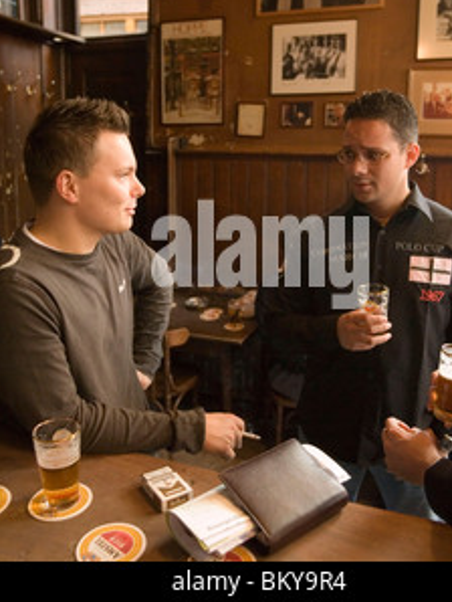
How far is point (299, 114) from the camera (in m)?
3.975
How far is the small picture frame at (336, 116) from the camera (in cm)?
387.1
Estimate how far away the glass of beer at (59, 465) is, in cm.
109.8
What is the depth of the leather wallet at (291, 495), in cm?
107.6
